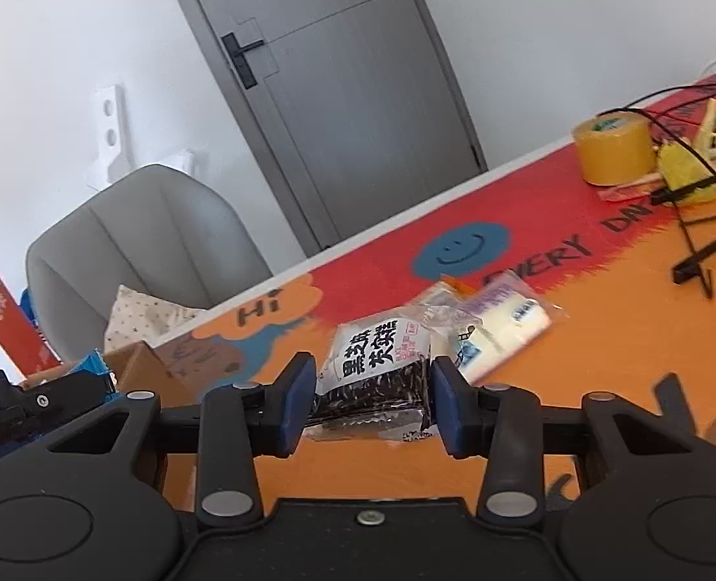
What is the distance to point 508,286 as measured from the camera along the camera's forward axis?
0.312 metres

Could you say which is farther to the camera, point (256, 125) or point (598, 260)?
point (256, 125)

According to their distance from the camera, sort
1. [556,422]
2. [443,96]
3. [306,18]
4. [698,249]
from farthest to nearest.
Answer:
1. [443,96]
2. [306,18]
3. [698,249]
4. [556,422]

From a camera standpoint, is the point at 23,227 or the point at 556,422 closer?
the point at 556,422

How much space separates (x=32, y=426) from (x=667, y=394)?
0.943ft

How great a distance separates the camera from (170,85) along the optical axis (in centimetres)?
161.8

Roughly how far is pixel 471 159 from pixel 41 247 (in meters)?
1.682

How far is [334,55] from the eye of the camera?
1.691m

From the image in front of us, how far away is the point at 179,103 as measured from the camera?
165.6 centimetres

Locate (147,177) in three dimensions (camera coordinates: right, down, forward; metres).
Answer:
(-0.441, -0.229, 0.925)

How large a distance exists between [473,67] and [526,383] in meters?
1.582

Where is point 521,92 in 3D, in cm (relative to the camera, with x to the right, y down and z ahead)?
(50.2, -60.0, 133.4)

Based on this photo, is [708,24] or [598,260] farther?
[708,24]

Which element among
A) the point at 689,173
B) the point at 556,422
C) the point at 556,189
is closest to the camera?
the point at 556,422

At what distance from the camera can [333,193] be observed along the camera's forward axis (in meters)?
1.933

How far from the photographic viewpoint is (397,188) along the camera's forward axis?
197.5cm

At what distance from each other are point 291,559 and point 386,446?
0.789 ft

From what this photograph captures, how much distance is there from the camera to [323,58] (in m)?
1.687

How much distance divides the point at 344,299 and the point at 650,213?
0.283 m

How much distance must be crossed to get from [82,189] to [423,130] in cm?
142.2

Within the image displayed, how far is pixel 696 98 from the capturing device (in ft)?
1.560

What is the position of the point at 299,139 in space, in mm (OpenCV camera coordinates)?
(-230, -583, 1811)

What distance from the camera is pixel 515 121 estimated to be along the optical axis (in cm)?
148.9
